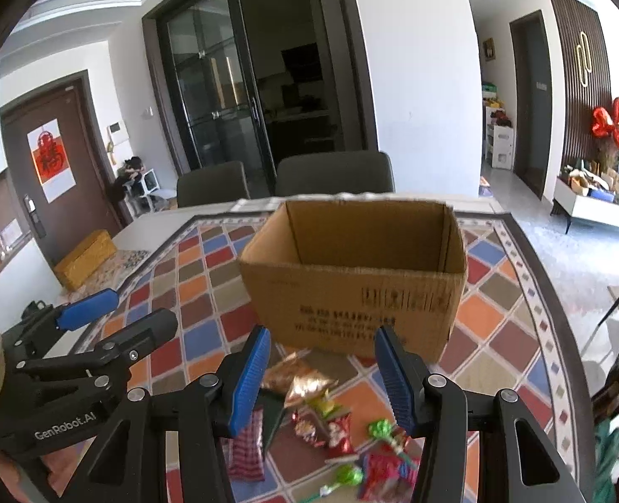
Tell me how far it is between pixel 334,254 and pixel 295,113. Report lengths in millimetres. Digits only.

3479

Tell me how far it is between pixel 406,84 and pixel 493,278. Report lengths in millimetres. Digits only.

1163

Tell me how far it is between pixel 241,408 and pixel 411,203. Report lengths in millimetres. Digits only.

306

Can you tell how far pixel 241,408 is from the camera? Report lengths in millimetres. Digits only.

71

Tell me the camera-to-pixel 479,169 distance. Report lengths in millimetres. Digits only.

1185

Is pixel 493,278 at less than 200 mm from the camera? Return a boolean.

false

